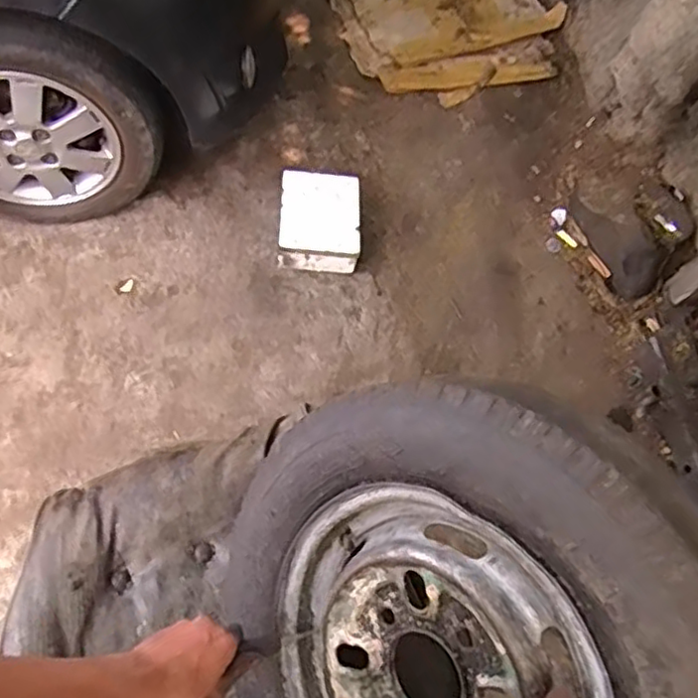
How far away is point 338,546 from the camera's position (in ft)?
2.15

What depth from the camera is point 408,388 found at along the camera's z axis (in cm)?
57.7

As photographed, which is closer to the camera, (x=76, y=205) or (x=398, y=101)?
(x=76, y=205)

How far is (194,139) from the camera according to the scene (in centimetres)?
145.4

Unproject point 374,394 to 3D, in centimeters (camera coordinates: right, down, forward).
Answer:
(2.3, 4.1, 59.6)

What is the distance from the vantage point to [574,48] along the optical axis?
2013 mm

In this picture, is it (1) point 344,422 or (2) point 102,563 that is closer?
(1) point 344,422

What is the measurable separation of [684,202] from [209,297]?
4.057 feet

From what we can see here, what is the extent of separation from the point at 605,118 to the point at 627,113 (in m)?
0.09

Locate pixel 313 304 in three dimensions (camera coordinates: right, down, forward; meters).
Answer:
(-0.087, -0.108, 1.595)

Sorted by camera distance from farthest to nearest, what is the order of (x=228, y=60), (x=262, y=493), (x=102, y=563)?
(x=228, y=60) > (x=102, y=563) > (x=262, y=493)

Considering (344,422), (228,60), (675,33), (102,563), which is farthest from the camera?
(675,33)

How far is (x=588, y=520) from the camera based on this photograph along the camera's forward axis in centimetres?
46.0

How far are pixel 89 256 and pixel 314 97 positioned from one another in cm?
78.5

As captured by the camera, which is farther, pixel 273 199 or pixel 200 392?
pixel 273 199

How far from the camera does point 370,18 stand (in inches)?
78.67

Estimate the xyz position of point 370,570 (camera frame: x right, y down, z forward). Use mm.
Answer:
(20, 201, 605)

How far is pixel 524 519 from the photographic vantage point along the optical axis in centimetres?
49.5

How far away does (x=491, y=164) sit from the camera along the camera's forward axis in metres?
1.84

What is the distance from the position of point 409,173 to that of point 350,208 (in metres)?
0.34

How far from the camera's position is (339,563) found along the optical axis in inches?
25.98

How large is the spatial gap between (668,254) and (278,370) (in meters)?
0.99

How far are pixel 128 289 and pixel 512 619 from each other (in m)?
1.25
